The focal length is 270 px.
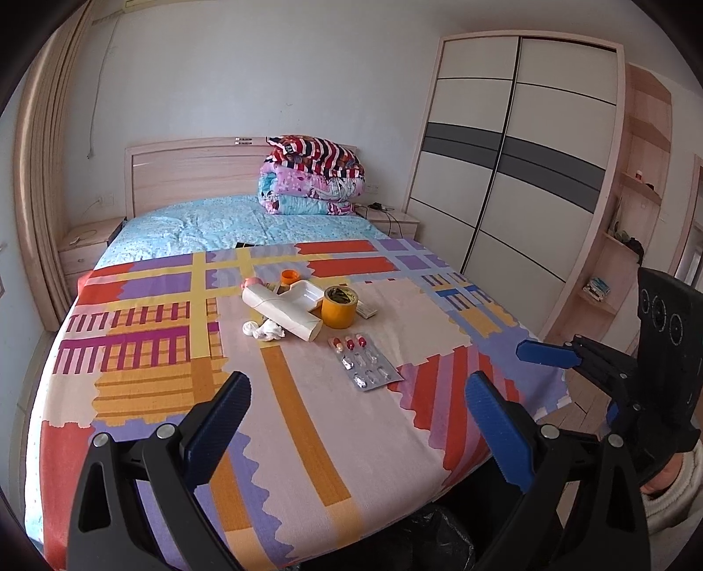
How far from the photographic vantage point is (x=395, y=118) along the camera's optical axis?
6.305ft

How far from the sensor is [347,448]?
22.9 cm

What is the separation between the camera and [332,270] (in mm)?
496

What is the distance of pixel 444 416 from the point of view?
278 mm

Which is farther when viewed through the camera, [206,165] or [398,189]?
[398,189]

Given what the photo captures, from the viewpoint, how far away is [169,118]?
114.8cm

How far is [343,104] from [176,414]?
219.9 centimetres

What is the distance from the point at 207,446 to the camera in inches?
2.68

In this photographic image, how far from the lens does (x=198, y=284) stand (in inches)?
14.96

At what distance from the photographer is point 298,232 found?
1.349m

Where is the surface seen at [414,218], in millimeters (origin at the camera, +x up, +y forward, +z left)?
(775, 2423, -531)

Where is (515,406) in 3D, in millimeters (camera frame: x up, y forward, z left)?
(-38, 80, -57)

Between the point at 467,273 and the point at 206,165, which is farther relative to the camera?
the point at 467,273

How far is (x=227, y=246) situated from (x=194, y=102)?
1209 mm

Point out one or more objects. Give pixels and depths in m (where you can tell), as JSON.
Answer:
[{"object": "pill blister pack", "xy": [364, 363], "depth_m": 0.324}, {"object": "sliding wardrobe", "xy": [514, 176], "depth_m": 1.532}, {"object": "yellow tape roll", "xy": [338, 306], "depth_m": 0.350}, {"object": "orange cap", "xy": [290, 276]}, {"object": "white tray", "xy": [303, 293], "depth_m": 0.406}, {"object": "cream tube", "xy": [281, 311], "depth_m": 0.302}]

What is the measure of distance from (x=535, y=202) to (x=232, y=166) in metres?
2.105

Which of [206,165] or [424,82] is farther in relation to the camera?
[424,82]

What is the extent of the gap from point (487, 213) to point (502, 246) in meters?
0.278
